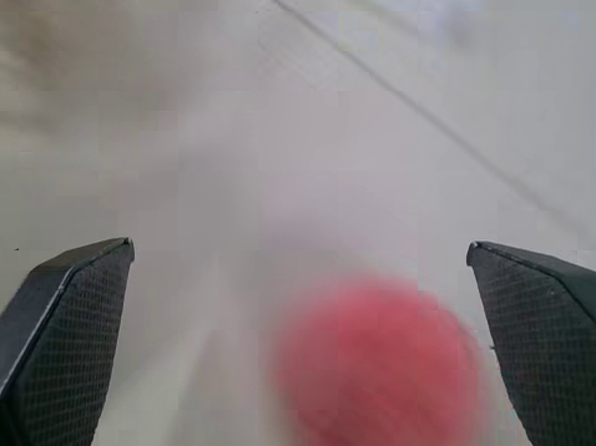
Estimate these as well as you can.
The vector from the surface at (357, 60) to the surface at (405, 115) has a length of 0.037 m.
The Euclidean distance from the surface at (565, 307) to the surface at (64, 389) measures 0.073 m.
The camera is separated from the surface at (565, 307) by 0.075 m.
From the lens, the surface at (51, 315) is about 0.063 m away.
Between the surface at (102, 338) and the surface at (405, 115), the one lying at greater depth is the surface at (405, 115).
